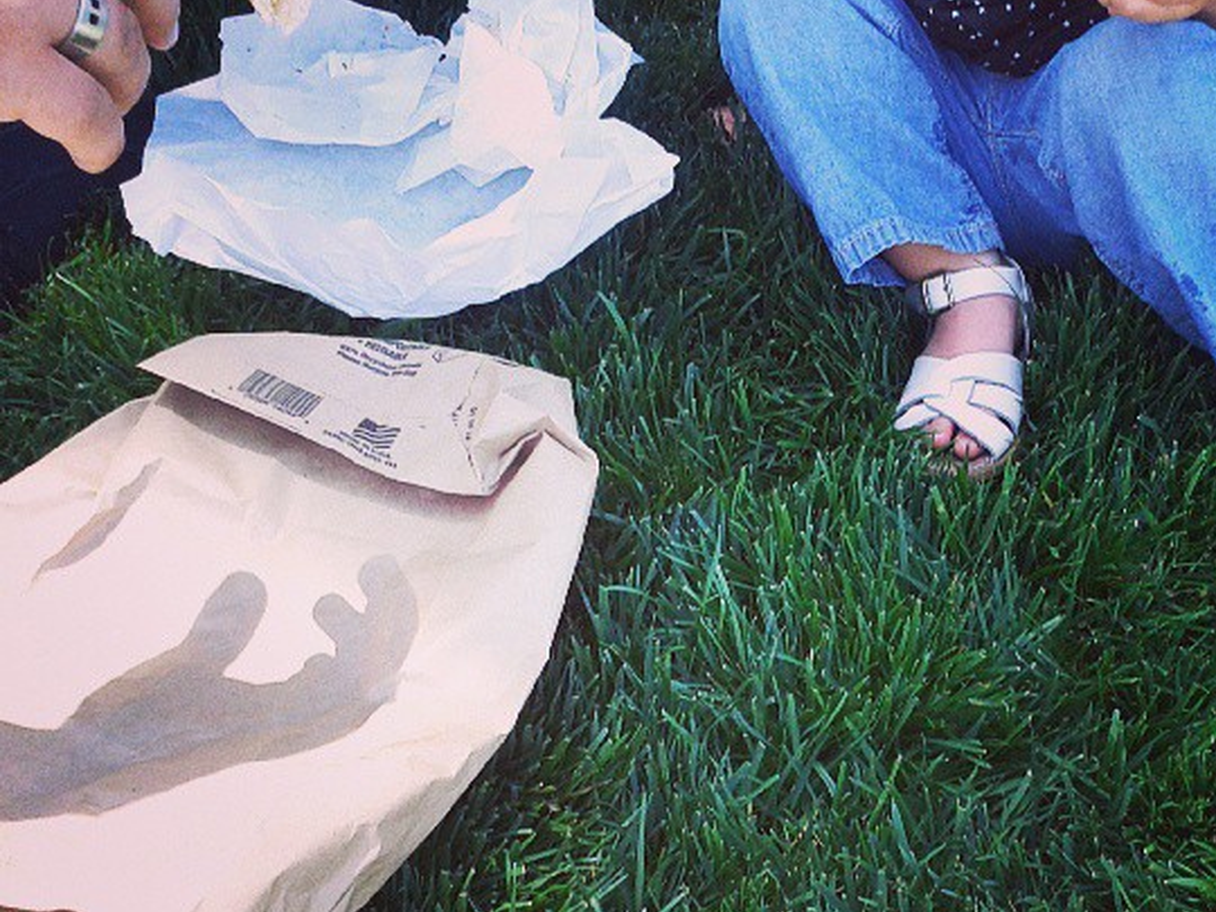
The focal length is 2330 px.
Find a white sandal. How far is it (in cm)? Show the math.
Location: (969, 374)
Opposite edges: (964, 471), (978, 266)
Apparent size = sqrt((978 - 964)^2 + (471 - 266)^2) = 205 px
Actual size ≈ 11.5 cm
Distance from the camera = focal length * actual size / apparent size = 2330 * 11.5 / 205 = 130.7 cm
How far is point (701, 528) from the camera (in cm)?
126.2
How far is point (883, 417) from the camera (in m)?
1.31
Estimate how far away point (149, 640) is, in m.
1.09
